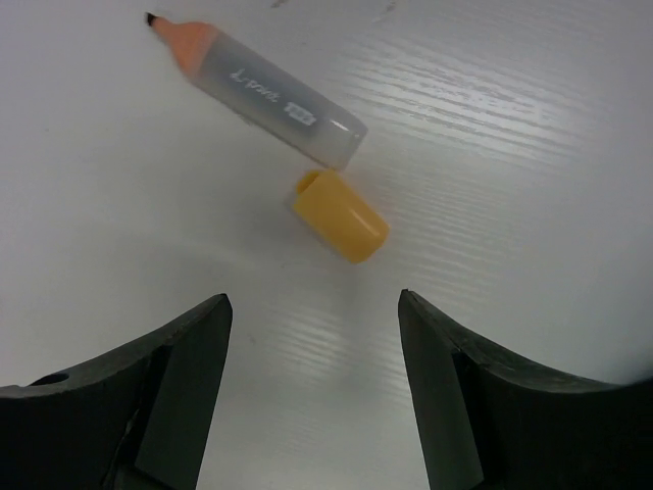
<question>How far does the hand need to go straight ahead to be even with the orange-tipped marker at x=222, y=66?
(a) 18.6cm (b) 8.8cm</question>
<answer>b</answer>
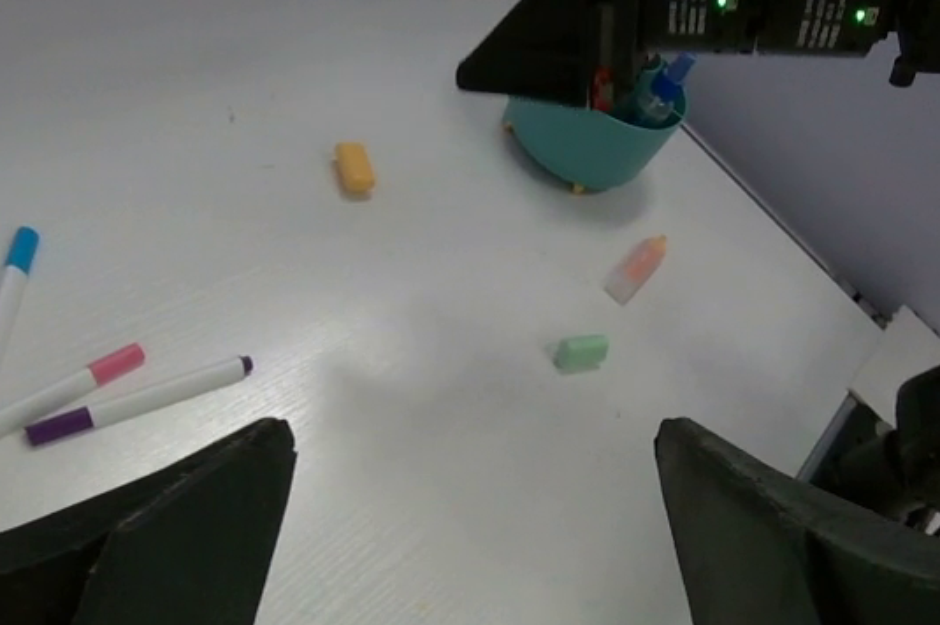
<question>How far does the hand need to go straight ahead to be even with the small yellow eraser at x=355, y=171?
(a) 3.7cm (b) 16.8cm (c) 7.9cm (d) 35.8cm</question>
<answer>d</answer>
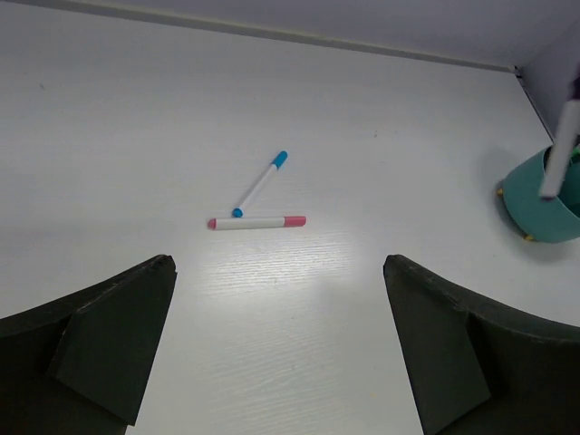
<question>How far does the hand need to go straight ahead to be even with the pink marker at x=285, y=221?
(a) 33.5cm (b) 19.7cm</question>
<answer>b</answer>
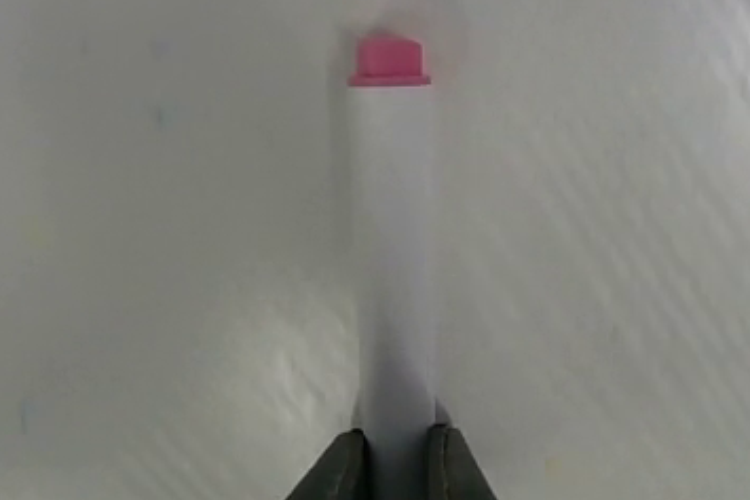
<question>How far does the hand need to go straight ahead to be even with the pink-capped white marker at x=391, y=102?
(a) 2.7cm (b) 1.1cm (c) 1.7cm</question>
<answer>a</answer>
